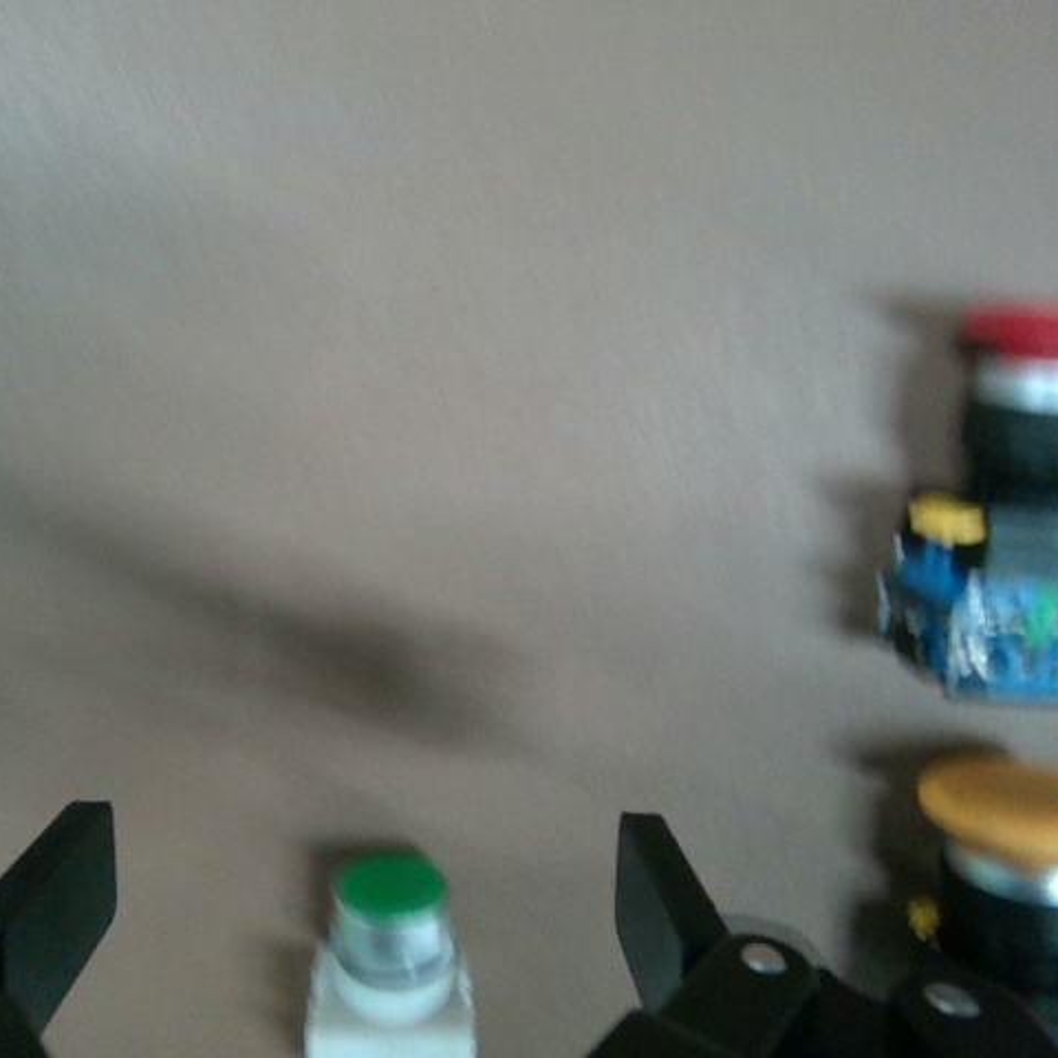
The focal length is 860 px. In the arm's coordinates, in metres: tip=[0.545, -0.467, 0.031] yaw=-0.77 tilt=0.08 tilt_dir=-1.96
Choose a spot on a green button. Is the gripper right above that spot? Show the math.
Green button: pixel (382, 882)
Where the gripper would land: (372, 776)
Gap right in the picture ≈ 0.002 m
Gap up in the picture ≈ -0.022 m
Picture right, in the arm's axes = (cos(yaw), sin(yaw)) = (cos(-0.77), sin(-0.77)) = (0.718, -0.696)
Picture up, in the arm's axes = (-sin(yaw), cos(yaw)) = (0.696, 0.718)
Move = gap right * picture right + gap up * picture up = 0.002 * (0.718, -0.696) + (-0.022) * (0.696, 0.718) = (-0.014, -0.017) m
New position = tip + move = (0.545, -0.467) + (-0.014, -0.017) = (0.531, -0.484) m
Distance to move = sqrt((-0.014)^2 + (-0.017)^2) = 0.022 m
Lined up (within 0.02 m)? 0.022 >= 0.02, so no
